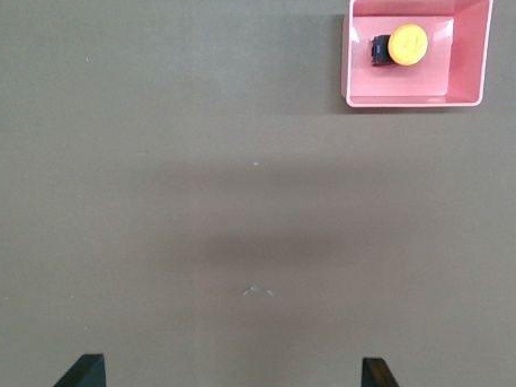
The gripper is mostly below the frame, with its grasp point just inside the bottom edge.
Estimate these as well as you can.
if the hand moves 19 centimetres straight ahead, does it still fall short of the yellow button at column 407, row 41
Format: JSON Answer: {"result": true}
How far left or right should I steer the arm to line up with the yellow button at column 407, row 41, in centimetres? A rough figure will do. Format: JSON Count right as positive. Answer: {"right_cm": 15}
